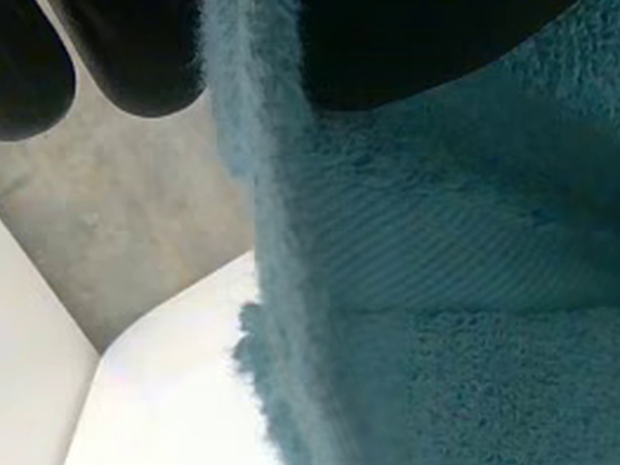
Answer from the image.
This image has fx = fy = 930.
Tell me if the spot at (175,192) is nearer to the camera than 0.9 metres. Yes.
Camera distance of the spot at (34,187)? I'd say 0.679 metres.
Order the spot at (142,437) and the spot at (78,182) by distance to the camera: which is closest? Looks like the spot at (142,437).
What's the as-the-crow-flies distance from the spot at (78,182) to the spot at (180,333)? Around 0.140 metres, point to point.
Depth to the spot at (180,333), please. The spot at (180,333) sits about 0.638 metres away.
